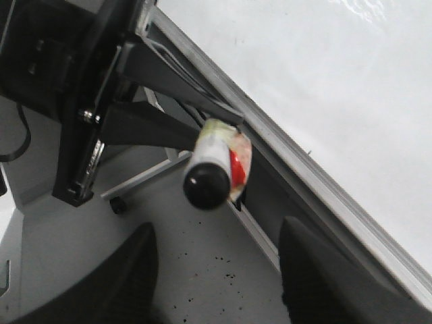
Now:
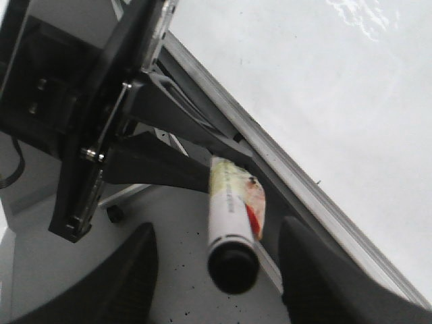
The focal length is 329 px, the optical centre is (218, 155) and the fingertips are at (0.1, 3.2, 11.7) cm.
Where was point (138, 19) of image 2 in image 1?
out of view
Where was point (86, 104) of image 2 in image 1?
[82, 64]
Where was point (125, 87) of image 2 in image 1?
[119, 50]
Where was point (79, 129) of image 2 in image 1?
[77, 90]
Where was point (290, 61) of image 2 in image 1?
[282, 38]
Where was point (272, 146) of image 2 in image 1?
[266, 121]
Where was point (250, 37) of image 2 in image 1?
[244, 17]
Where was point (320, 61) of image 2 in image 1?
[309, 35]
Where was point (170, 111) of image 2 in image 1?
[164, 72]
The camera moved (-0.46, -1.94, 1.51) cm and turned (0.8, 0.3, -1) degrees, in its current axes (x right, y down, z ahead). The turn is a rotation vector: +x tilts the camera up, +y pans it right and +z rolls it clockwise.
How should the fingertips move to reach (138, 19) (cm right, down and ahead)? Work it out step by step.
In image 1: out of view, so can't triangulate
Depth by eye ≈ 17.0 cm
Right of the camera = (x - centre x) · depth / focal length = (138 - 218) · 17.0 / 329 = -4.1 cm
Down from the camera = (y - centre y) · depth / focal length = (19 - 155) · 17.0 / 329 = -7.0 cm
From the fingertips = (right, down, depth) - fingertips = (-4.1, -7.0, 17.0) - (0.1, 3.2, 11.7) = (-4.2, -10.2, 5.3) cm
Between the fingers? no
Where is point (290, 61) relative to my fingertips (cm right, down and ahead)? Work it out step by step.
In image 1: (282, 38)
Lens distortion: small
Corrected for the turn = (282, 38) rotated by (-0.8, -0.3, 1) degrees = (282, 44)
Parallax in y = 44 - 61 = -17 px
Pixels from centre = 44 - 155 = -111 px
Depth = (focal length · move down - pixels from centre · move ahead) / parallax = (329 · (-1.94) - (-111) · 1.51) / (-17) = (-638.26 - (-167.61)) / (-17) = -470.65 / (-17) = 27.7 cm
Right of the camera = (x - centre x) · depth / focal length = (290 - 218) · 27.7 / 329 = 6.1 cm
Down from the camera = (y - centre y) · depth / focal length = (61 - 155) · 27.7 / 329 = -7.9 cm
From the fingertips = (right, down, depth) - fingertips = (6.1, -7.9, 27.7) - (0.1, 3.2, 11.7) = (6.0, -11.1, 16.0) cm
Between the fingers? no
